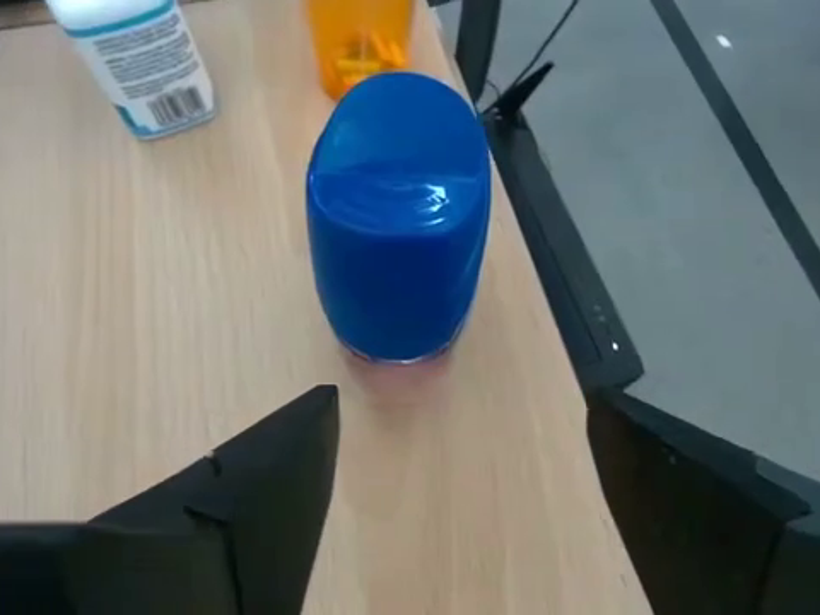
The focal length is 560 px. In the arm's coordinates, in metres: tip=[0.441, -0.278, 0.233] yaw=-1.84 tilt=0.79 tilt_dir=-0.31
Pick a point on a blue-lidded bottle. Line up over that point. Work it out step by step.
Blue-lidded bottle: pixel (397, 212)
Where the gripper would land: (440, 472)
Gap right in the picture ~ -0.016 m
Gap up in the picture ~ 0.036 m
Picture right, in the arm's axes = (cos(yaw), sin(yaw)) = (cos(-1.84), sin(-1.84)) = (-0.266, -0.964)
Picture up, in the arm's axes = (-sin(yaw), cos(yaw)) = (0.964, -0.266)
Move = gap right * picture right + gap up * picture up = -0.016 * (-0.266, -0.964) + 0.036 * (0.964, -0.266) = (0.039, 0.006) m
New position = tip + move = (0.441, -0.278) + (0.039, 0.006) = (0.480, -0.272) m
Distance to move = sqrt(0.039**2 + 0.006**2) = 0.039 m
Lined up already (within 0.02 m)? 0.039 >= 0.02, so no
